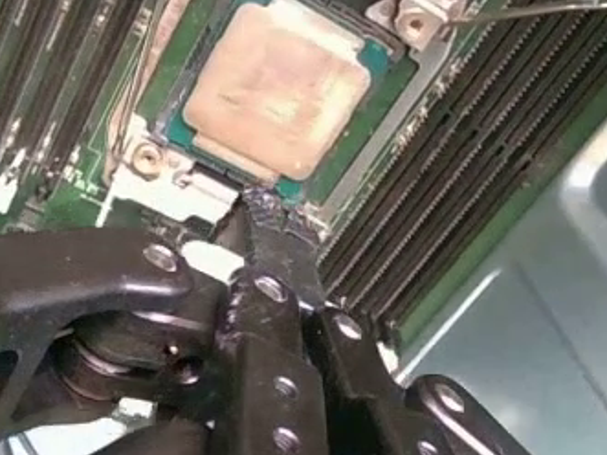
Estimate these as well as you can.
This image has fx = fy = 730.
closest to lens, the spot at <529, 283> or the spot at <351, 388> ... The spot at <351, 388>
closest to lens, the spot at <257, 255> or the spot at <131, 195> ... The spot at <257, 255>
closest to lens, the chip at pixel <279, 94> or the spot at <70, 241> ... The spot at <70, 241>
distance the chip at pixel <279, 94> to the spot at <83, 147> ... 6.2 cm
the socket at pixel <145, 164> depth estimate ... 21.5 cm
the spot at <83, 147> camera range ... 21.7 cm
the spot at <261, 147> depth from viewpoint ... 21.4 cm
